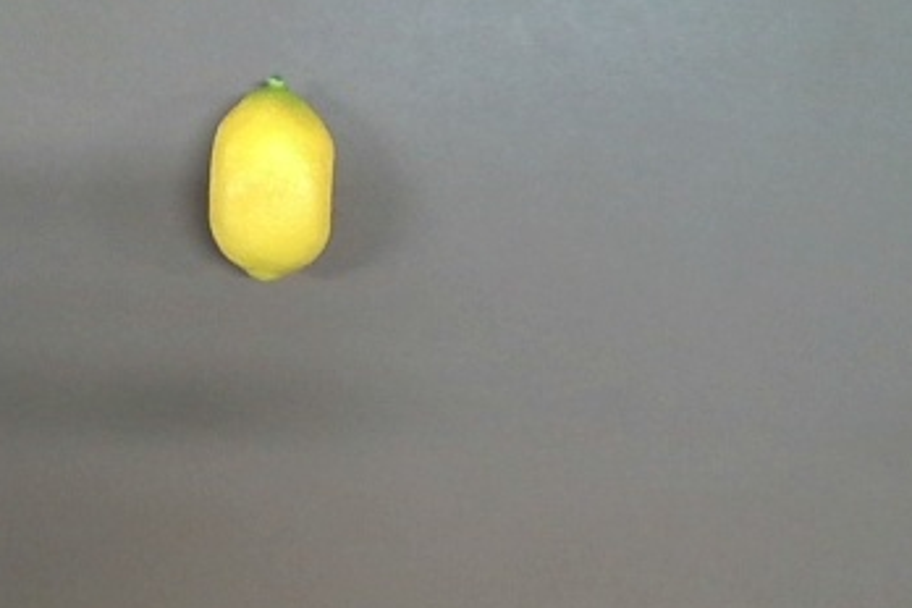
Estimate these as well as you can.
The estimated depth of the lemon from the camera is 45.4 cm.
The lemon measures 5.5 cm across.
End to end, the lemon spans about 9.4 cm.
